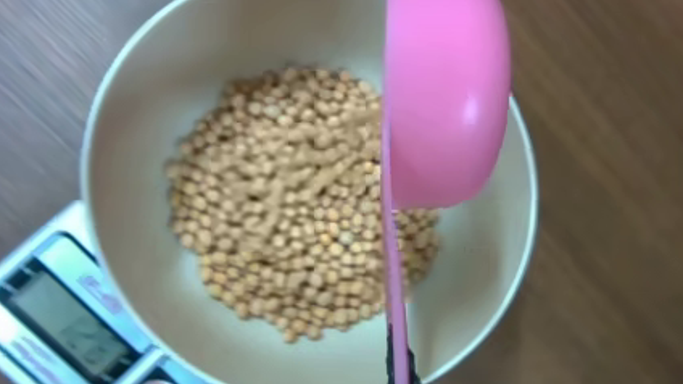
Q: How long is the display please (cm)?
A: 5.2 cm
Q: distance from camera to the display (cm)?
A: 23.4 cm
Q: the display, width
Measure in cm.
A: 1.9 cm
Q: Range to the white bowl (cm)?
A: 21.6 cm
